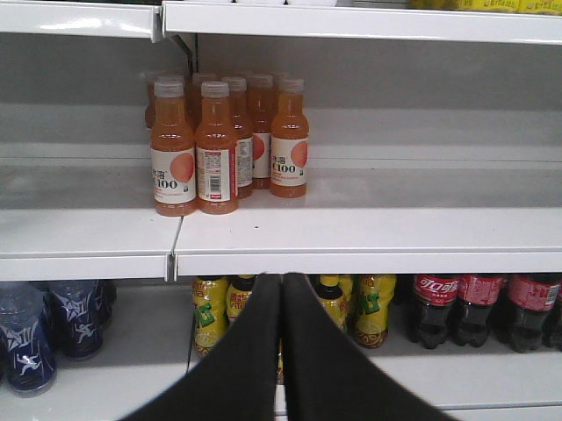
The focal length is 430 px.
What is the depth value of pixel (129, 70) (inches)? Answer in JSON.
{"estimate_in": 31.5}
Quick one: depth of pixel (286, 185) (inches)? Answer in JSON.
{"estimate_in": 29.1}
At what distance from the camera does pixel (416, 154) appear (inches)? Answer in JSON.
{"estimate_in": 35.8}
